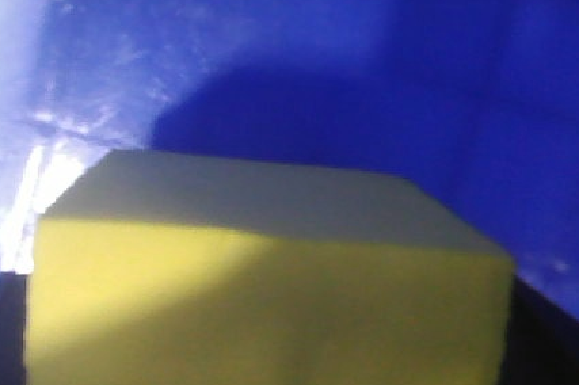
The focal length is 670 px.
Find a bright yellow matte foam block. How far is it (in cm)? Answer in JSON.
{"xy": [265, 332], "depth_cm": 7.8}
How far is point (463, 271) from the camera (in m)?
0.08
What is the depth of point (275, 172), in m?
0.12
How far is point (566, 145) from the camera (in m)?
0.15
